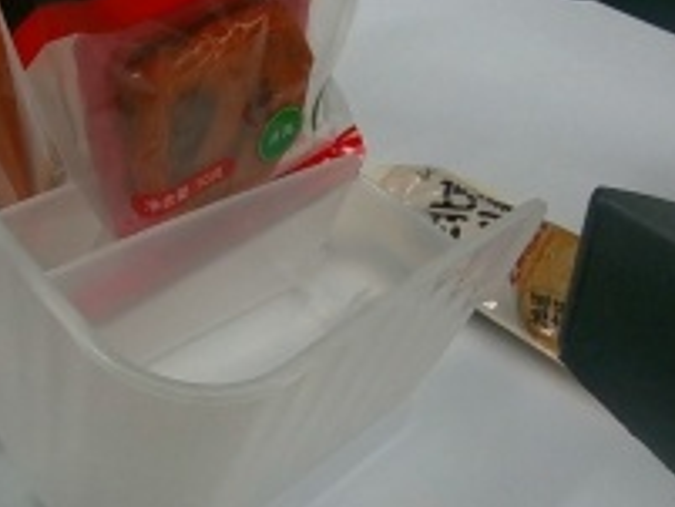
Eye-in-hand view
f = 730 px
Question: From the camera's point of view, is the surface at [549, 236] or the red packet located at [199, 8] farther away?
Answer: The surface at [549, 236]

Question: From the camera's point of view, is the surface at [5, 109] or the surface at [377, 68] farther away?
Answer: The surface at [377, 68]

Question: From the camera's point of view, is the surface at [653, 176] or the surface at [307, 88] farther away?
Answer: The surface at [653, 176]

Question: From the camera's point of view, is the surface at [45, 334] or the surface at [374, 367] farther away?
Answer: The surface at [374, 367]

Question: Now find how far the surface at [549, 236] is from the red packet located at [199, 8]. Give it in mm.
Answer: 207 millimeters

